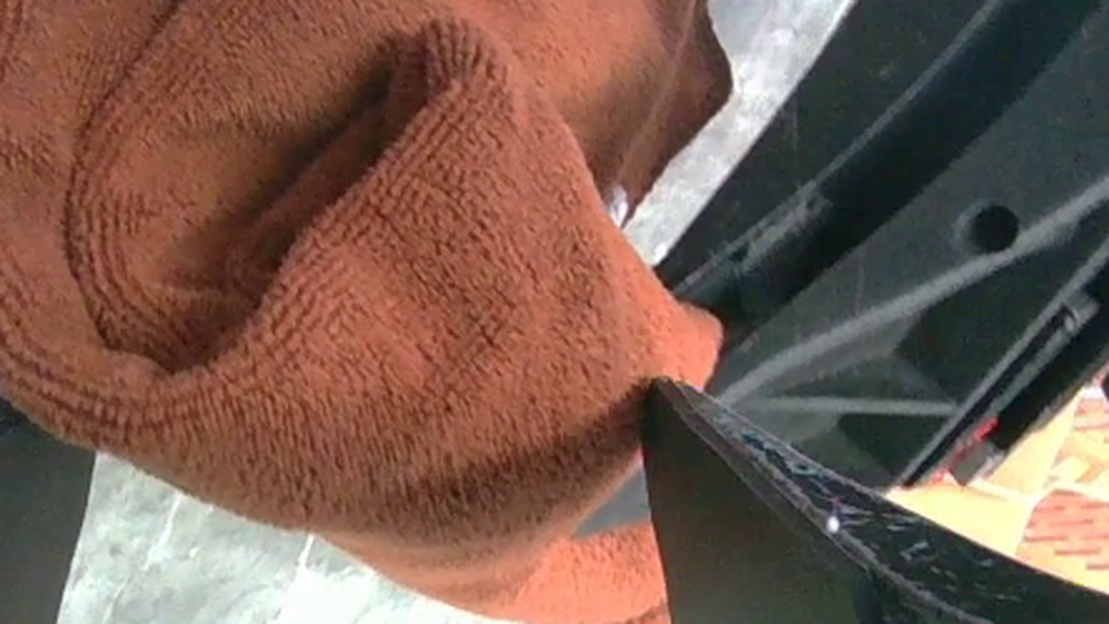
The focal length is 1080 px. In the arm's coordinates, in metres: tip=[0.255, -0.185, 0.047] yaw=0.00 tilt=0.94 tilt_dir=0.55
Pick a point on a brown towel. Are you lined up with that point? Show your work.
Brown towel: pixel (329, 46)
Going straight down, the gripper lands at: (171, 302)
Offset right in the image ≈ 0.012 m
Offset up in the image ≈ 0.044 m
Image right, in the arm's axes = (cos(yaw), sin(yaw)) = (cos(0.00), sin(0.00)) = (1.000, 0.000)
Image up, in the arm's axes = (-sin(yaw), cos(yaw)) = (0.000, 1.000)
Move = offset right * image right + offset up * image up = 0.012 * (1.000, 0.000) + 0.044 * (0.000, 1.000) = (0.012, 0.044) m
New position = tip + move = (0.255, -0.185) + (0.012, 0.044) = (0.267, -0.141) m
Length of the move = sqrt(0.012^2 + 0.044^2) = 0.046 m
Lined up (within 0.02 m)? 0.046 >= 0.02, so no
